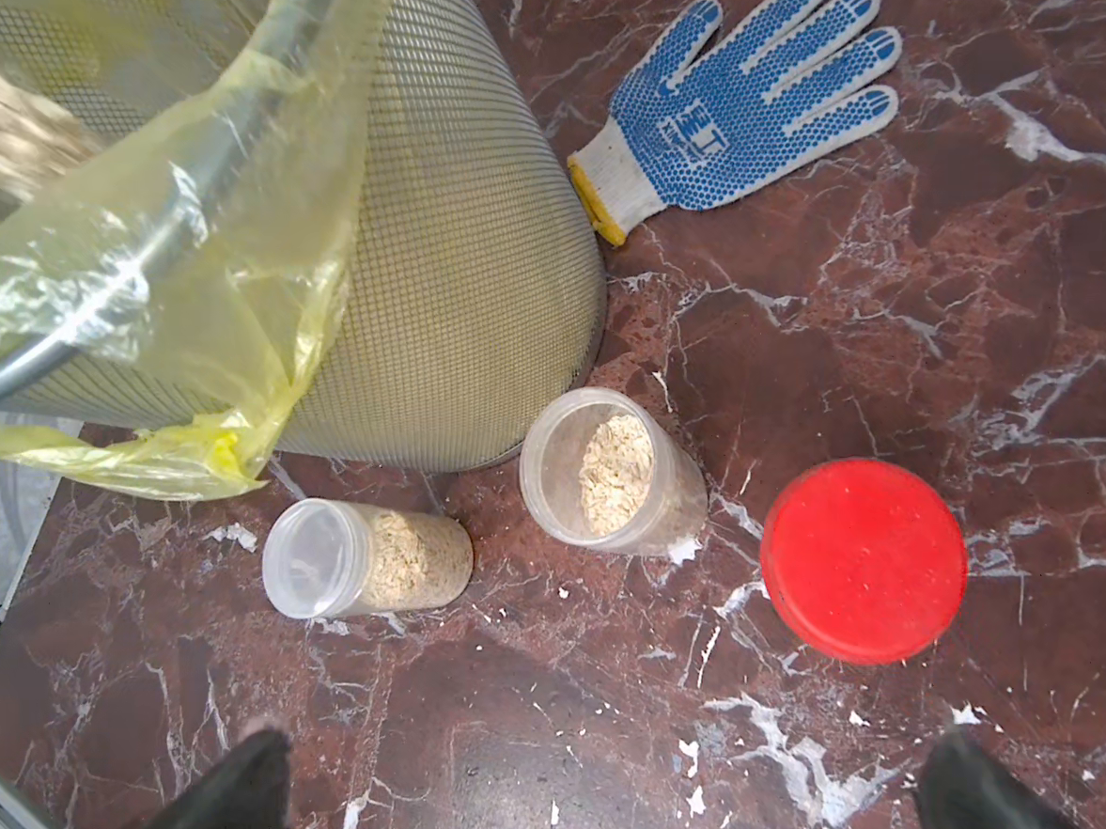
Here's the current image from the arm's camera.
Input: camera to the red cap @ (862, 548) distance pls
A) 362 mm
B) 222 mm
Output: B
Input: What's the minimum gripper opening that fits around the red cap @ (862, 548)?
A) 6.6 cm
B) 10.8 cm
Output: A
